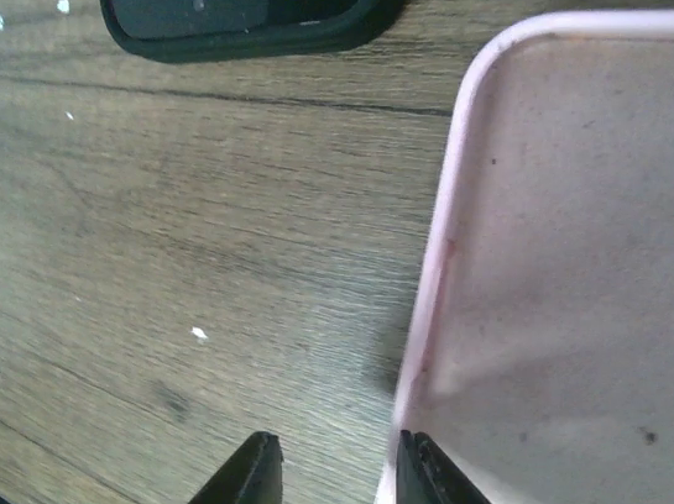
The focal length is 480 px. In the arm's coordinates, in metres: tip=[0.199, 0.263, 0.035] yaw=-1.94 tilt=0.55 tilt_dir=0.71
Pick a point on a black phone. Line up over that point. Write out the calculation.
Black phone: at (156, 25)
Going straight down, the gripper lands at: (384, 417)
Gap right in the image ≈ -0.051 m
Gap up in the image ≈ 0.091 m
Image right, in the arm's axes = (cos(yaw), sin(yaw)) = (cos(-1.94), sin(-1.94)) = (-0.361, -0.933)
Image up, in the arm's axes = (-sin(yaw), cos(yaw)) = (0.933, -0.361)
Move = gap right × image right + gap up × image up = -0.051 × (-0.361, -0.933) + 0.091 × (0.933, -0.361) = (0.103, 0.015) m
Target = tip + move = (0.199, 0.263) + (0.103, 0.015) = (0.302, 0.278) m
Distance to move = √(0.103² + 0.015²) = 0.104 m
Lined up already (within 0.02 m)? 0.104 ≥ 0.02, so no
